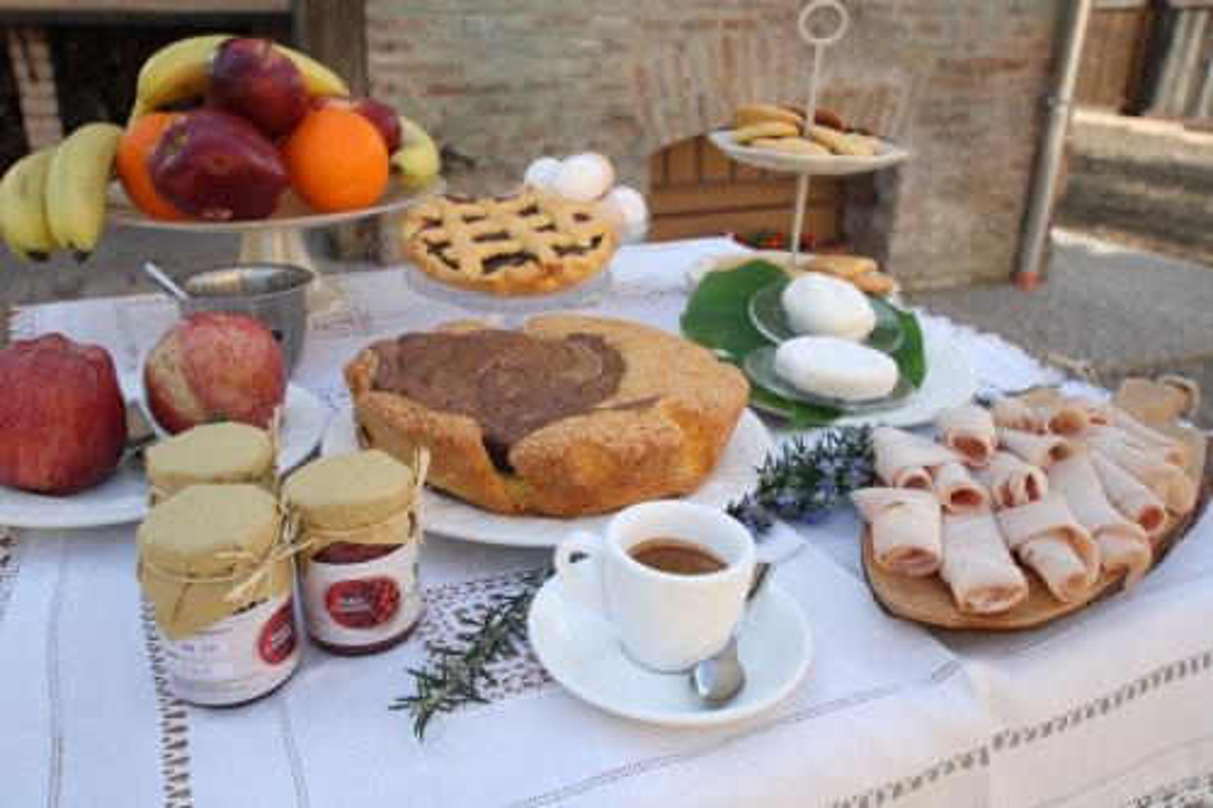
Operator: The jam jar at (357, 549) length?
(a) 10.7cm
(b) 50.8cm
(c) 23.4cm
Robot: a
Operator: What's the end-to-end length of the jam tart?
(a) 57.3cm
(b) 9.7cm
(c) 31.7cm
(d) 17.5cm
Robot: d
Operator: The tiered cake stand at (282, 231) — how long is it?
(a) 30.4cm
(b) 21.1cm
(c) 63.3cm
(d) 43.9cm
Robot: a
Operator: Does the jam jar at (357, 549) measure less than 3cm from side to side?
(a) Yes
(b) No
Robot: b
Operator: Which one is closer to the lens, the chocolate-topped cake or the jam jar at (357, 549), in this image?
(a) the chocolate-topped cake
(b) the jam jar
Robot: b
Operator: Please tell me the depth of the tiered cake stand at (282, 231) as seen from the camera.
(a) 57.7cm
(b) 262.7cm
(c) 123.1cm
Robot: c
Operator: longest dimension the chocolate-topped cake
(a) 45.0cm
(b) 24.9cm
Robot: b
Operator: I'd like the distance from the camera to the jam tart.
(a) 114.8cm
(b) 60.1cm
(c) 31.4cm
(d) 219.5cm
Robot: a
